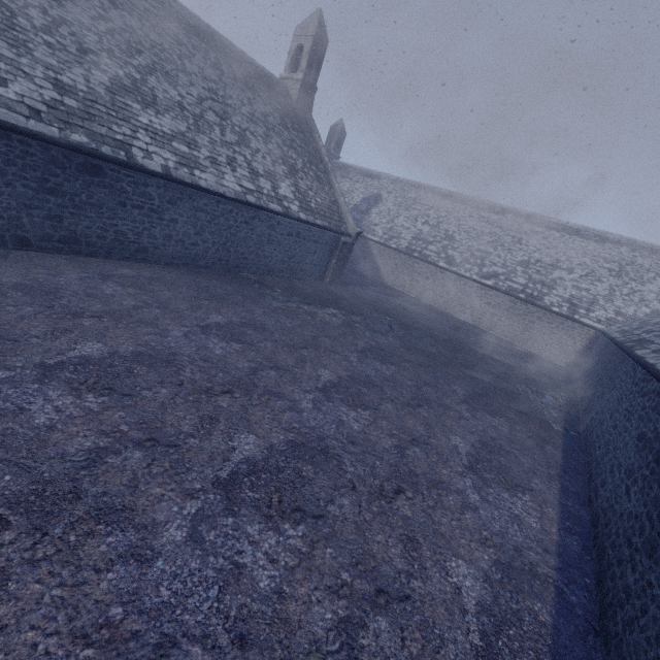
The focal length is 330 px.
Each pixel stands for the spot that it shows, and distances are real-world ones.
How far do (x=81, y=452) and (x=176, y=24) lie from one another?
16.6 meters

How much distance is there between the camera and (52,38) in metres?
8.62

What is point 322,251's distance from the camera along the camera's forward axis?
686 inches

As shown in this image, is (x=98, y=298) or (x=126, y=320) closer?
(x=126, y=320)

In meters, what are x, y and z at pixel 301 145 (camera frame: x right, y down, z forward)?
(-1.50, -9.73, 17.44)

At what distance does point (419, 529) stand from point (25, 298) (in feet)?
26.8

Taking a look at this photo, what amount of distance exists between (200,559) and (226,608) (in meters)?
0.52

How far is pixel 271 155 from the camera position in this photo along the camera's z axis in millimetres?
14883

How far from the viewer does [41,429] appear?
13.0 feet

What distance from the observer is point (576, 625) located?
4051 millimetres

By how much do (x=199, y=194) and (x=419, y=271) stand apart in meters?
18.1

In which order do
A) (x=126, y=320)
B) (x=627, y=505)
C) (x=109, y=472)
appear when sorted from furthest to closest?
1. (x=126, y=320)
2. (x=627, y=505)
3. (x=109, y=472)

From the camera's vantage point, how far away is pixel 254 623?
2938 millimetres

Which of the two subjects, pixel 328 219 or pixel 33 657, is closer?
pixel 33 657

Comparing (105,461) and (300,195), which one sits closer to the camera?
(105,461)

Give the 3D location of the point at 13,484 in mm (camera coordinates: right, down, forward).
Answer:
(-3162, 1542, 3301)

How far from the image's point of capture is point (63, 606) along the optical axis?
2.60 meters

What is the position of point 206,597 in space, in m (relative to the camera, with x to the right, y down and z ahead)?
(-1.12, 2.42, 2.99)

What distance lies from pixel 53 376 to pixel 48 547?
108 inches

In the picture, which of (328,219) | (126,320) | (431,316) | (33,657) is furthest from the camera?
(431,316)

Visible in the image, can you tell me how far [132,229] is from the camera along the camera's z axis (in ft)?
33.2

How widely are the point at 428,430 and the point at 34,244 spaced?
10.8 metres

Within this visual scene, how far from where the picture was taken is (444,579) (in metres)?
4.00
